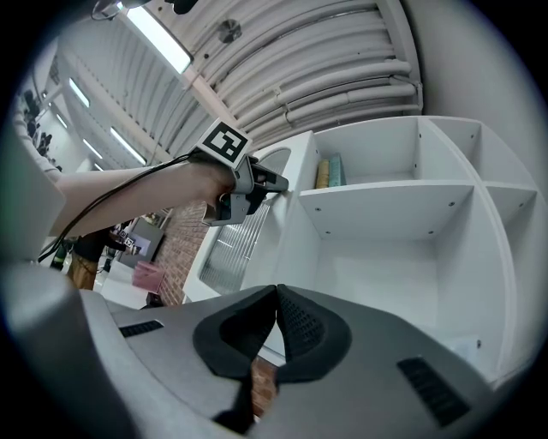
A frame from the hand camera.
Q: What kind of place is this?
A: It is an indoor workspace with a white shelving cabinet, a brick wall or floor area and a ribbed white ceiling.
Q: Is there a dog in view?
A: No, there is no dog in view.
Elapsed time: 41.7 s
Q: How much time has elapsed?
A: The elapsed time is 41.7 s.
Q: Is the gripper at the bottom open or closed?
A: The gripper at the bottom looks nearly closed, with its finger tips together.
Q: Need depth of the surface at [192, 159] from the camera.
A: 169 millimeters
